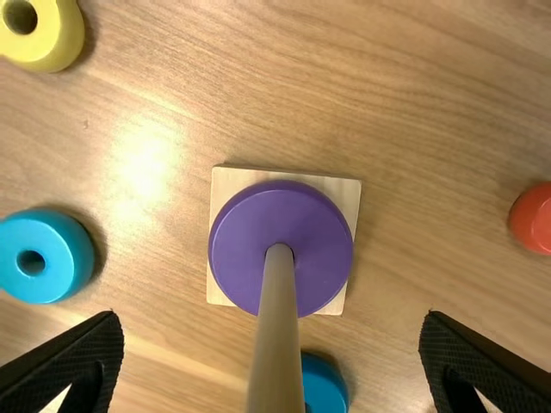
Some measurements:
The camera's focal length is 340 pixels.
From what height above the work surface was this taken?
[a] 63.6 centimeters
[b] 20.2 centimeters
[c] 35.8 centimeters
[b] 20.2 centimeters
